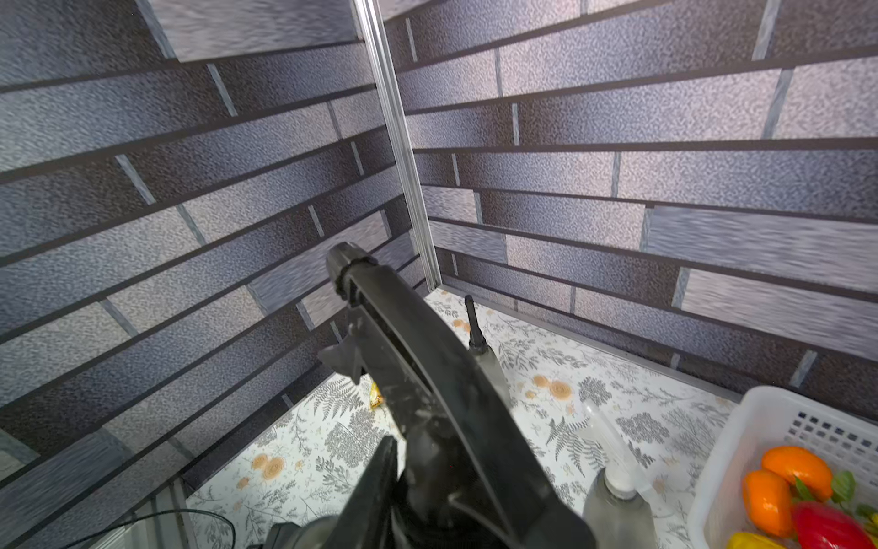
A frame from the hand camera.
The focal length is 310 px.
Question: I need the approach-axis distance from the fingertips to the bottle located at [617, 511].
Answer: 129 mm

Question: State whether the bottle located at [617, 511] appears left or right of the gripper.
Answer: Right

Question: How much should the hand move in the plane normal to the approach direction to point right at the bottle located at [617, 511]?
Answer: 186 mm to the right, 270 mm down

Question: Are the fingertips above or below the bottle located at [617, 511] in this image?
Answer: Above

